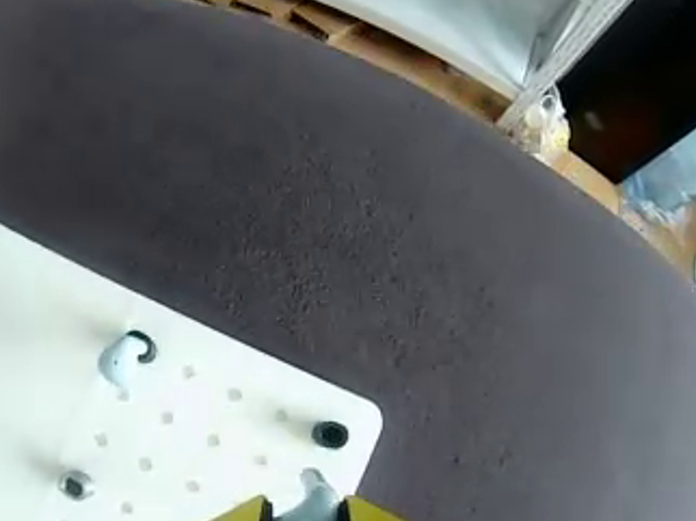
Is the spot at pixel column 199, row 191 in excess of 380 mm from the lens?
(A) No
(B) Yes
A
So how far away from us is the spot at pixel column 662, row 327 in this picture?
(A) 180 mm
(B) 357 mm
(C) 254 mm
C
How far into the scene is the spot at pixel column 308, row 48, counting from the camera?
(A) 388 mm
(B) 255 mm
B
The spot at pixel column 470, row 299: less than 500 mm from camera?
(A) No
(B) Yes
B
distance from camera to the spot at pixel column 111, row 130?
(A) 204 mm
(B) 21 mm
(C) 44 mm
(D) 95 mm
A
